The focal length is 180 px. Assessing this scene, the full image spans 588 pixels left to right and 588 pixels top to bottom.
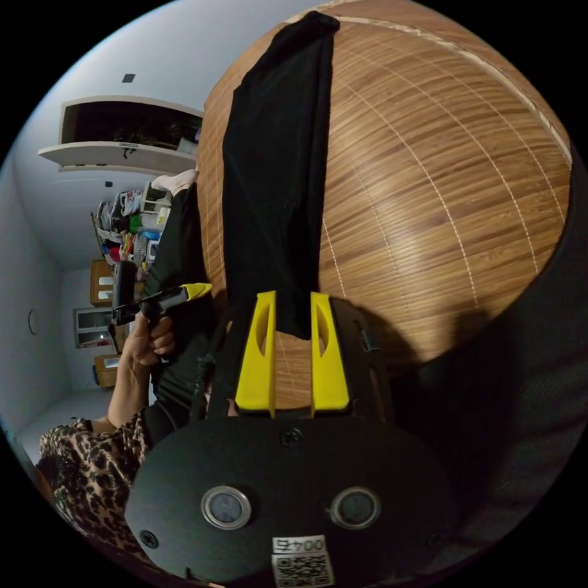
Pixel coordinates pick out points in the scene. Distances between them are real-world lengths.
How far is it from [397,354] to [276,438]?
0.159 metres

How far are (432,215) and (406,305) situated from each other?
0.089 meters

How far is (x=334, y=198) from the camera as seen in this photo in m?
0.198

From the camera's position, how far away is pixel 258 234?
0.927 feet

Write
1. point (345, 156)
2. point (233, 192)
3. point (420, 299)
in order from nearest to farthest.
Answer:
point (420, 299), point (345, 156), point (233, 192)

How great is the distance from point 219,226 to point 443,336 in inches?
18.66

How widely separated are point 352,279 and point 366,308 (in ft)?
0.113

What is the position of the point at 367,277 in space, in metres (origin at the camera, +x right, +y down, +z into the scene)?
(0.075, -0.018, 0.177)

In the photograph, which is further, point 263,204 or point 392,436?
point 263,204

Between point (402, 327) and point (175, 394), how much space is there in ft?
1.382

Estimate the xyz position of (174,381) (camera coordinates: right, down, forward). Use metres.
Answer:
(-0.254, 0.182, 0.303)

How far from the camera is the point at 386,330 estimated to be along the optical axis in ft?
0.539

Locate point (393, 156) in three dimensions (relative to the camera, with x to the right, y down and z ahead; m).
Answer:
(0.105, -0.148, 0.142)

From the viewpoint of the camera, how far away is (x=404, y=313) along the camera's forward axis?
15.1 centimetres

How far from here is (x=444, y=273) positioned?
0.410 ft

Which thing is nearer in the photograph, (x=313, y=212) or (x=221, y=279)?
(x=313, y=212)

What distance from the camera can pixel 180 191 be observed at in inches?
20.29

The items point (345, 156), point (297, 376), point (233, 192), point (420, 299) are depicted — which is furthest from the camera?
point (233, 192)

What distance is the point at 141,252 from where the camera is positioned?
1926 millimetres

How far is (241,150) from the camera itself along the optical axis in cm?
29.8

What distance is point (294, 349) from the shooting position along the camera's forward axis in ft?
0.828

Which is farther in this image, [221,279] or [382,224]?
[221,279]

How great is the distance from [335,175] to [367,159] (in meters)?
0.044
